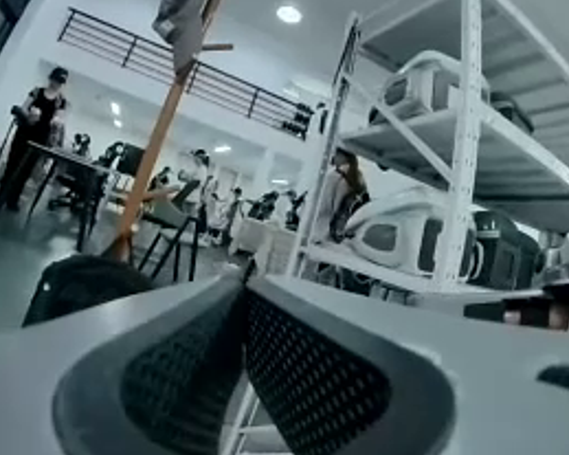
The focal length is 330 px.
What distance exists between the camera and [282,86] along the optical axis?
678.0 cm

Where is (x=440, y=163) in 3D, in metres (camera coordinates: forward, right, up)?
(0.749, 0.367, 0.132)

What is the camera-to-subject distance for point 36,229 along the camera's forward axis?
97.20 inches

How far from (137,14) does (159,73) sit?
1.411 metres

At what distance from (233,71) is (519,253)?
648.4cm

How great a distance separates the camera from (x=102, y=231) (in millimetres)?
3549

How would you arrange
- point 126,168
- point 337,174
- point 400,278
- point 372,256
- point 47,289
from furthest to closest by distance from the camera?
point 126,168, point 337,174, point 372,256, point 400,278, point 47,289

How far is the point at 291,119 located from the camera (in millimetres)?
6914

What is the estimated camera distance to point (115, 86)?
5.423 m

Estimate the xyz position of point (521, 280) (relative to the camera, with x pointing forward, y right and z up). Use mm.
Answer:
(1239, 920, -255)

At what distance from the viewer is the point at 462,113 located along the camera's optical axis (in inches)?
26.95

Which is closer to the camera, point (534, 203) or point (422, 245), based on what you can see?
point (422, 245)

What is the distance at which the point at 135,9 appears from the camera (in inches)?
208.13

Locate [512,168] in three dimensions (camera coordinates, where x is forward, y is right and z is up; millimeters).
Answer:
(995, 748, 147)

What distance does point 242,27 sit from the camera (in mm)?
6237

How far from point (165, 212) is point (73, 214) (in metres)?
2.176

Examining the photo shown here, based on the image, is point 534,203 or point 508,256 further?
point 534,203

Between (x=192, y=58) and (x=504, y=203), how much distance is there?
5.150 ft

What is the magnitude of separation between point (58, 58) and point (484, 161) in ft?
22.468

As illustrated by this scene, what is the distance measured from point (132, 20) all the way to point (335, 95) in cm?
637.4

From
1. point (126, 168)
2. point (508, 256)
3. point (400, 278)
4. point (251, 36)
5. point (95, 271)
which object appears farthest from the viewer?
point (251, 36)

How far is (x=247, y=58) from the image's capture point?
6410mm
